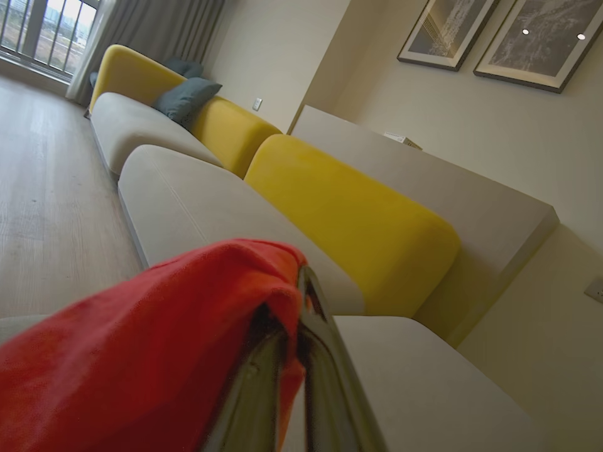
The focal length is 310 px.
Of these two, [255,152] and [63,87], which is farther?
[63,87]

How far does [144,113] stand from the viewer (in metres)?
1.808

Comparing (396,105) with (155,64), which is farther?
(155,64)

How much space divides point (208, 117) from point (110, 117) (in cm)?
57.6

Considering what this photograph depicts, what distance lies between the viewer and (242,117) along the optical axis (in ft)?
5.812

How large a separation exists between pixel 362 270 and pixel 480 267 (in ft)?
1.206

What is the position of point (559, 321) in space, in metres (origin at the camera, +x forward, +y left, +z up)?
(1.090, -0.897, -0.331)

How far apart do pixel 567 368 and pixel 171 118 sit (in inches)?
93.34

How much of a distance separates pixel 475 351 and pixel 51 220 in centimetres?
159.5

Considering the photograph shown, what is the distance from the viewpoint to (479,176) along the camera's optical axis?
1.071 metres

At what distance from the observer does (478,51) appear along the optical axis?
1.556 m

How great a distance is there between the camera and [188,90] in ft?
7.096

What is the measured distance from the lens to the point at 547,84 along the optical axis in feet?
4.350

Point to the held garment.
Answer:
[139,351]

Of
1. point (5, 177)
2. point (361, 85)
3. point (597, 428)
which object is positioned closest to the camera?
point (597, 428)

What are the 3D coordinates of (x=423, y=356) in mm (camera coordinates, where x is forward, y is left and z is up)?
(712, -276, -296)

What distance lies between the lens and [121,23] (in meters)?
2.625

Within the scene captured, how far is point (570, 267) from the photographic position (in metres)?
1.126
